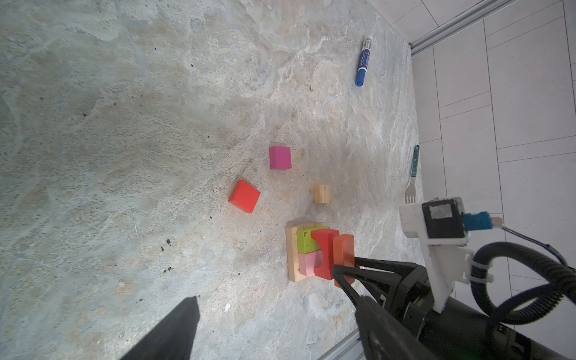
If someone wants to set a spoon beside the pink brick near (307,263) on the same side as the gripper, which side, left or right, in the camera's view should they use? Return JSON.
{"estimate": "left"}
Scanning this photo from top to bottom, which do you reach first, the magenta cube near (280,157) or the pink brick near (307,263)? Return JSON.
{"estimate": "the magenta cube"}
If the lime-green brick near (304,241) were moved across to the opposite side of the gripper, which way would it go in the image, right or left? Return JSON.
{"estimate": "left"}
